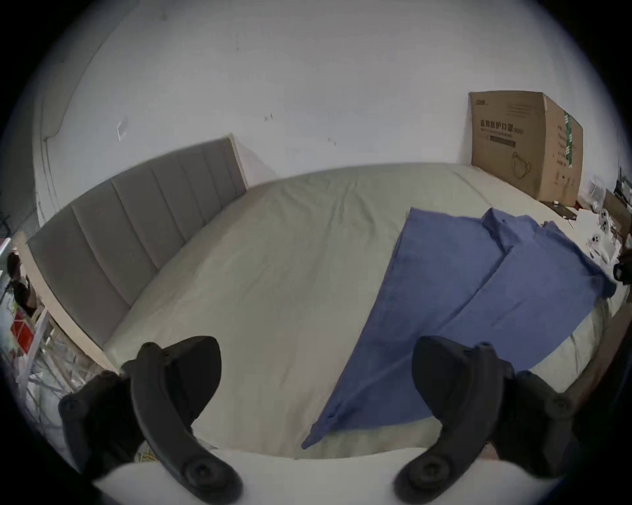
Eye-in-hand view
depth of the surface at 459,319
In cm, please. Answer in a sentence.
The camera is 18.8 cm from the surface at 459,319.

I wonder if the surface at 384,233 is further away from the camera than the surface at 241,115.
no

What's the camera depth reading for the surface at 212,250 (cm)? Tell me briefly.
Estimated at 49.8 cm.

What distance is there between the surface at 384,233 and the surface at 289,176 (cm)? Tell me briefly.
Around 88.7 cm, point to point.

If I drew a straight line from the surface at 241,115 to the surface at 459,319, how long would it be (cm)? Answer in a sentence.
I get 130.4 cm.

